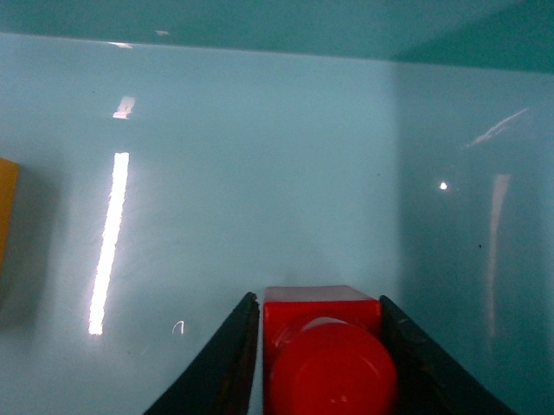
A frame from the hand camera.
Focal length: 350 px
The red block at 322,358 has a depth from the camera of 69 mm.
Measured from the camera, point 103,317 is 123 mm away.
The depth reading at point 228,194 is 128 mm.
